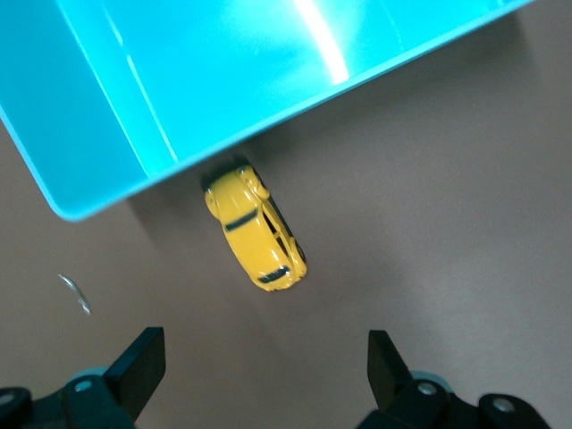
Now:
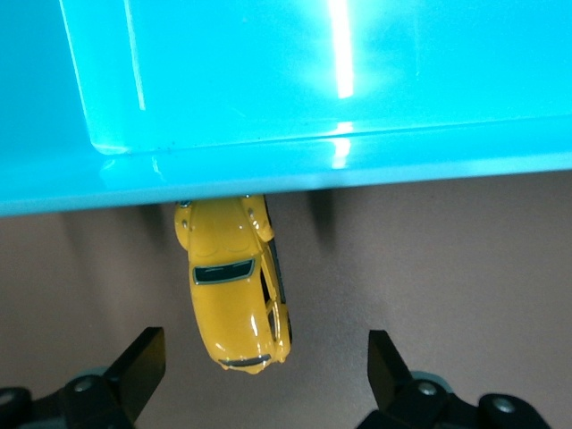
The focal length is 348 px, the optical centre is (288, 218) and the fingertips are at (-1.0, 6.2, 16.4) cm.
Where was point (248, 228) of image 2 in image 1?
[249, 191]
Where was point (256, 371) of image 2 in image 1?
[287, 285]
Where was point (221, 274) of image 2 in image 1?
[240, 223]
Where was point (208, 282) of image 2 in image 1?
[234, 229]
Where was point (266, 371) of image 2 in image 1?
[297, 287]
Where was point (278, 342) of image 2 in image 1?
[292, 259]
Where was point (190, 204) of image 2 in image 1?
[211, 187]
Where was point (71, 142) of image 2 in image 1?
[128, 167]
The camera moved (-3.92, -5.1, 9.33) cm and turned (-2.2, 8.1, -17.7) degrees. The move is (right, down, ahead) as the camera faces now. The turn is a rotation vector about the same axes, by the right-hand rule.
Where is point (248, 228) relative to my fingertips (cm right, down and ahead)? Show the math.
In image 1: (249, 191)
Lens distortion: small
With the camera's turn undone = (249, 191) rotated by (2.2, -8.1, 17.7) degrees = (211, 158)
Parallax in y = 158 − 228 = -70 px
Pixels from centre = 158 − 218 = -60 px
Depth = (focal length × move down − pixels from centre × move ahead) ÷ parallax = (348 × (-5.1) − (-60) × 9.33) ÷ (-70) = (-1774.8 − (-559.8)) ÷ (-70) = -1215 ÷ (-70) = 17.4 cm
Right of the camera = (x − centre x) × depth ÷ focal length = (248 − 288) × 17.4 ÷ 348 = -2.0 cm
Down from the camera = (y − centre y) × depth ÷ focal length = (228 − 218) × 17.4 ÷ 348 = 0.5 cm
Offset = (right, down, depth) − fingertips = (-2.0, 0.5, 17.4) − (-1.0, 6.2, 16.4) = (-1.0, -5.7, 1.0) cm
Would closing now pinch that exact spot? no
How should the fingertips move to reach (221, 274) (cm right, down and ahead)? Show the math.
In image 1: (240, 223)
Lens distortion: small
With the camera's turn undone = (240, 223) rotated by (2.2, -8.1, 17.7) degrees = (192, 187)
Parallax in y = 187 − 274 = -87 px
Pixels from centre = 187 − 218 = -31 px
Depth = (focal length × move down − pixels from centre × move ahead) ÷ parallax = (348 × (-5.1) − (-31) × 9.33) ÷ (-87) = (-1774.8 − (-289.23)) ÷ (-87) = -1485.57 ÷ (-87) = 17.1 cm
Right of the camera = (x − centre x) × depth ÷ focal length = (221 − 288) × 17.1 ÷ 348 = -3.3 cm
Down from the camera = (y − centre y) × depth ÷ focal length = (274 − 218) × 17.1 ÷ 348 = 2.8 cm
Offset = (right, down, depth) − fingertips = (-3.3, 2.8, 17.1) − (-1.0, 6.2, 16.4) = (-2.3, -3.4, 0.7) cm
Would closing now pinch that exact spot? no
